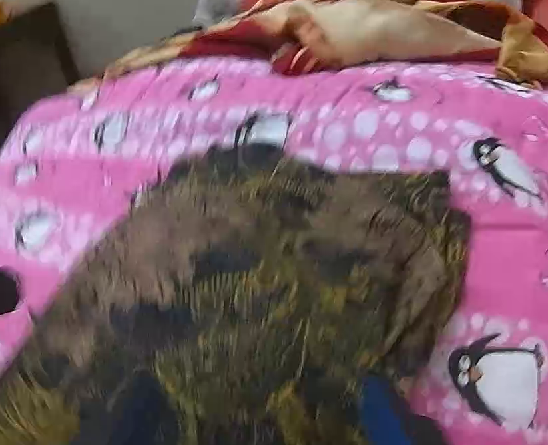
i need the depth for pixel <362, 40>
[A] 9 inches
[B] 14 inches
[B] 14 inches
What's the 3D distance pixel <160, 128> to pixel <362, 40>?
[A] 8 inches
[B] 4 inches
[A] 8 inches
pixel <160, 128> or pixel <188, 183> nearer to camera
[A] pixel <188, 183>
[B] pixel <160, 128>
[A] pixel <188, 183>
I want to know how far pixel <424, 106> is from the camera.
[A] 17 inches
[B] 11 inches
[B] 11 inches
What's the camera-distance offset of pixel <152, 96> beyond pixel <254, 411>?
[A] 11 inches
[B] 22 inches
[A] 11 inches
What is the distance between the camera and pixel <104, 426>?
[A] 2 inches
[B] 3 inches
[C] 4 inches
[B] 3 inches
